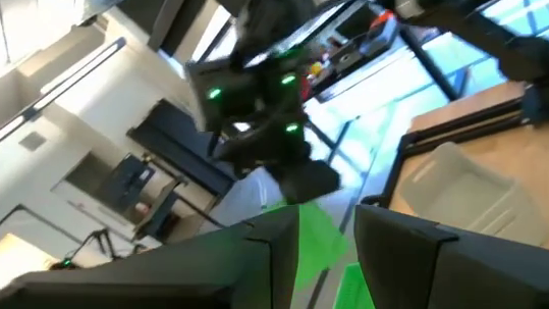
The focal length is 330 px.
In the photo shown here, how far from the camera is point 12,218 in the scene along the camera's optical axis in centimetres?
345.6

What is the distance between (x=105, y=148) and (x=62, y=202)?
69.7 centimetres

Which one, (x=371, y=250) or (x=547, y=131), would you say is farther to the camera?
(x=547, y=131)

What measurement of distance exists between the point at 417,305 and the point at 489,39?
553 mm

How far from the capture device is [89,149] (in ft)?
12.370

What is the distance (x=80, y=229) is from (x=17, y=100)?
4.747 ft

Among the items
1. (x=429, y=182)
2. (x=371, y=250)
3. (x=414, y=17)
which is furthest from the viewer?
(x=429, y=182)

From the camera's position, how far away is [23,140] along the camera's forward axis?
11.781 feet

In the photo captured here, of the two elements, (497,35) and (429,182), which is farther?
(429,182)

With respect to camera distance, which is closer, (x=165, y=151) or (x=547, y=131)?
(x=547, y=131)

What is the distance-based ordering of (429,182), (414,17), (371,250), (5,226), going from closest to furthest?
(371,250) < (414,17) < (429,182) < (5,226)

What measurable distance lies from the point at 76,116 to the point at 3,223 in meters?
1.255

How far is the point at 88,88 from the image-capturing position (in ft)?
12.108

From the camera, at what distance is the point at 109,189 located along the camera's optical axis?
11.406ft

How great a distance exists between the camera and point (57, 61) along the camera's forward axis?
11.903 feet

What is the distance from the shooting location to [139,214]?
3.485 m

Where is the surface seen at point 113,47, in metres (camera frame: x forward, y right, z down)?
(3.768, -1.762, -1.176)

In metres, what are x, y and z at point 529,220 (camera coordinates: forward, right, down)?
(0.457, 0.379, 0.098)

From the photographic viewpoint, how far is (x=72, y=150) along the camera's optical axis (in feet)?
12.169

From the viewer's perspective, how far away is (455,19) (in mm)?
456

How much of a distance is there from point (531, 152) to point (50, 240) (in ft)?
13.533

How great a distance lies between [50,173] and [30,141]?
39.3 centimetres

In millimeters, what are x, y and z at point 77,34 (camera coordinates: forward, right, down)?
(3717, -2112, -1296)
